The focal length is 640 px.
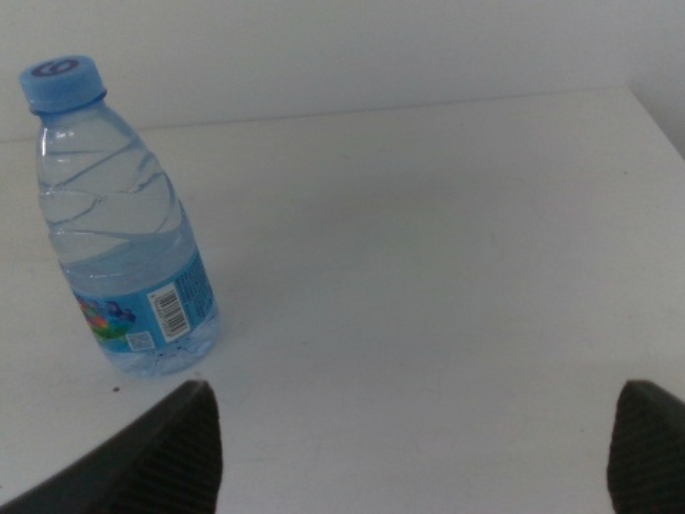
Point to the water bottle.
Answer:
[119, 229]

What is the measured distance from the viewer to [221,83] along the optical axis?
619 mm

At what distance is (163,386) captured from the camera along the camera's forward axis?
35.6 cm

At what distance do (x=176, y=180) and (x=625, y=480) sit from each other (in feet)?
1.599

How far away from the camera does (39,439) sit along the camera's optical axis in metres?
0.337

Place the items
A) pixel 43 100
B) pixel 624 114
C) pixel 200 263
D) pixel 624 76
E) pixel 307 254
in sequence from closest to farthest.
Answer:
1. pixel 43 100
2. pixel 200 263
3. pixel 307 254
4. pixel 624 114
5. pixel 624 76

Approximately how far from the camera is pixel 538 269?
15.45 inches

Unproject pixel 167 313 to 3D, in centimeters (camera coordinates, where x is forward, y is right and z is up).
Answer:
(33.6, -8.9, -2.9)

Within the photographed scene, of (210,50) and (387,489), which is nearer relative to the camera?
(387,489)

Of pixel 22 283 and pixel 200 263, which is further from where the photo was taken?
pixel 22 283

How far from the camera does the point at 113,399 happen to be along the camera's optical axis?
35.3 cm

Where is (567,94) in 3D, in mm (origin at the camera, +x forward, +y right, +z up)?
(598, 212, 153)

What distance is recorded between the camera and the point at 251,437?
31.6 centimetres

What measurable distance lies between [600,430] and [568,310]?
8.4 cm

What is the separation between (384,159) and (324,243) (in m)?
0.124

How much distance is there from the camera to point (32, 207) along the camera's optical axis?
536 millimetres

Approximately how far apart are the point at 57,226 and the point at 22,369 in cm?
11.8

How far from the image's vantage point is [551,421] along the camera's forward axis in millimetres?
297
